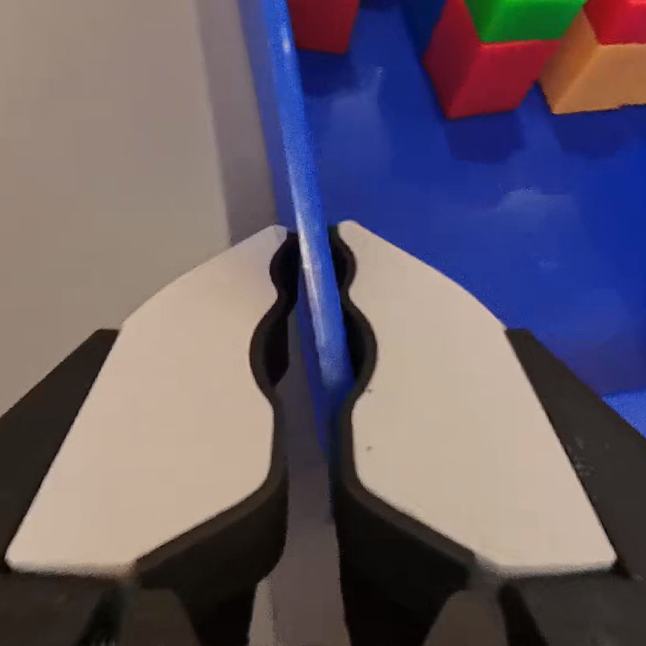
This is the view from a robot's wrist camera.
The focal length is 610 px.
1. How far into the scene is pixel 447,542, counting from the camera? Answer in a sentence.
The depth is 67 millimeters.
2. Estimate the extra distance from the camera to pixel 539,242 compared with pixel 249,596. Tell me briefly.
Looks like 49 millimeters.
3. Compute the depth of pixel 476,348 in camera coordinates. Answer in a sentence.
That's 92 millimeters.
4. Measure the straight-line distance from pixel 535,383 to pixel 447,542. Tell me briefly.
Somewhere around 29 millimeters.
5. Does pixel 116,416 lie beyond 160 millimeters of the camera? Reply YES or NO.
NO
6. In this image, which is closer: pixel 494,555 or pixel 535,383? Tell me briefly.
Pixel 494,555, by the look of it.
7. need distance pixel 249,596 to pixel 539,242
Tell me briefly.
152 millimeters
